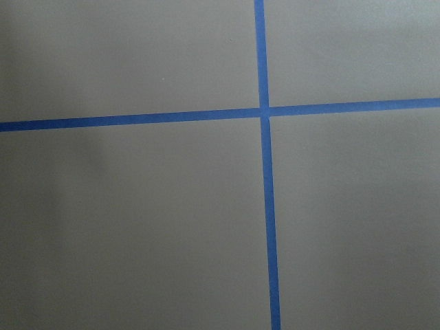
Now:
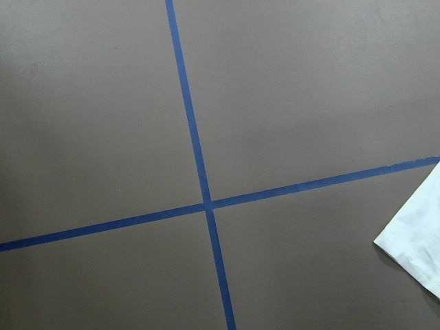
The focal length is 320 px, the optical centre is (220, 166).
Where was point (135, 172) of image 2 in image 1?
[184, 60]
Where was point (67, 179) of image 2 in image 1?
[103, 56]
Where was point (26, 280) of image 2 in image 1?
[49, 166]
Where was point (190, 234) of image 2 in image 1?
[239, 141]
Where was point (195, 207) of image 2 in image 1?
[249, 112]
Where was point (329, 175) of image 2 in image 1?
[414, 96]
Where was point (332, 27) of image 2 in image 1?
out of view
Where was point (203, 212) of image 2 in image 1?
[258, 119]
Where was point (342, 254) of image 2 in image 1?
[410, 189]
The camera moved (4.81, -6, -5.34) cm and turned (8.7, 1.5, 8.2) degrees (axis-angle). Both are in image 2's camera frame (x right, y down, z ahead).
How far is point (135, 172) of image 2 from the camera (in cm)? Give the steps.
Match in image 1: (184, 60)
Lens distortion: small
Corrected for the turn = (184, 60) rotated by (-8.7, -1.5, -8.2) degrees = (166, 118)
Shift in y = 118 − 172 = -54 px
Pixels from centre = 118 − 166 = -48 px
Depth = (focal length × move down − pixels from centre × move ahead) / shift = (320 × (-6) − (-48) × (-5.34)) / (-54) = (-1920 − 256.32) / (-54) = -2176.32 / (-54) = 40.3 cm
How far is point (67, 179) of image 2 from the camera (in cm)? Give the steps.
Match in image 1: (103, 56)
Lens distortion: small
Corrected for the turn = (103, 56) rotated by (-8.7, -1.5, -8.2) degrees = (87, 125)
Shift in y = 125 − 179 = -54 px
Pixels from centre = 125 − 166 = -41 px
Depth = (focal length × move down − pixels from centre × move ahead) / shift = (320 × (-6) − (-41) × (-5.34)) / (-54) = (-1920 − 218.94) / (-54) = -2138.94 / (-54) = 39.6 cm
